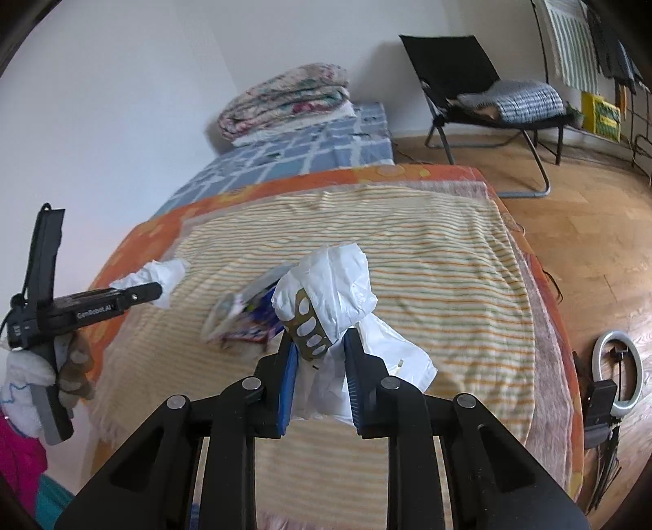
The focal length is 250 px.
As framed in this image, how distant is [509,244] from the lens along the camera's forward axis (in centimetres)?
26.4

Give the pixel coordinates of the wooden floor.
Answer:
[591,253]

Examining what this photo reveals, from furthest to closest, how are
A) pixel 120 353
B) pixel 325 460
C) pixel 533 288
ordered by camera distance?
1. pixel 120 353
2. pixel 533 288
3. pixel 325 460

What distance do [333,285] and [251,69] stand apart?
6.315 ft

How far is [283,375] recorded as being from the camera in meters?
0.080

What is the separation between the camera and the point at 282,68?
128.4cm

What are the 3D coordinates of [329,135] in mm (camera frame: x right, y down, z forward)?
(33, -526, 877)

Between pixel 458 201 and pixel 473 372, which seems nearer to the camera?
pixel 473 372

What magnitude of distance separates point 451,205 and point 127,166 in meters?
1.156

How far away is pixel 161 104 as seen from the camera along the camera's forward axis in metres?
0.854

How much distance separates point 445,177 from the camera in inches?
16.00

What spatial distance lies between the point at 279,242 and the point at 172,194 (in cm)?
96.8

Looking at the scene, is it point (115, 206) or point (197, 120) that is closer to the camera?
point (115, 206)

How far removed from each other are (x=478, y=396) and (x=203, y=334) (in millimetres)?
314

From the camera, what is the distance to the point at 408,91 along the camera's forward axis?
4.075ft

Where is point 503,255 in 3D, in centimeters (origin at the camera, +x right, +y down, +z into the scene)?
(23.2, -2.0, 25.8)

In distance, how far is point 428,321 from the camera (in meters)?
0.233

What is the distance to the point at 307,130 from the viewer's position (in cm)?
106.1

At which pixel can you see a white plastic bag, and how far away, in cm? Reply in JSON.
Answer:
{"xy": [338, 281], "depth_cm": 10.8}

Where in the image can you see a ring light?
[617, 379]
